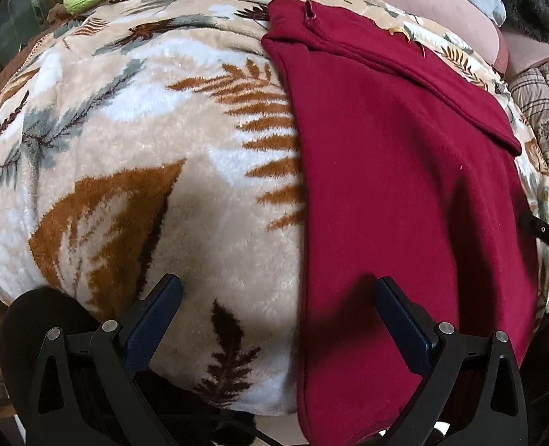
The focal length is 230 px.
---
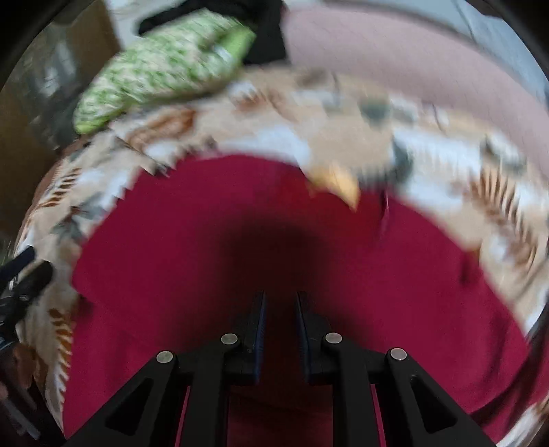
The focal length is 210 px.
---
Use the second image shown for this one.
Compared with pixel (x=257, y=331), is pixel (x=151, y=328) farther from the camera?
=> yes
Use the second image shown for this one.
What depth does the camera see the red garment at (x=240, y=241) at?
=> about 0.149 m
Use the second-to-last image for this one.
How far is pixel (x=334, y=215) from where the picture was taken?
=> about 0.122 m
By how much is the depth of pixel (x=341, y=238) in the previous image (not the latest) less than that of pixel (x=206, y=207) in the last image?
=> 0.043 m
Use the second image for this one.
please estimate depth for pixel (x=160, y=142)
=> about 0.240 m
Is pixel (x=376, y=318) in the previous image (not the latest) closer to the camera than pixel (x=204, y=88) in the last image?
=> yes
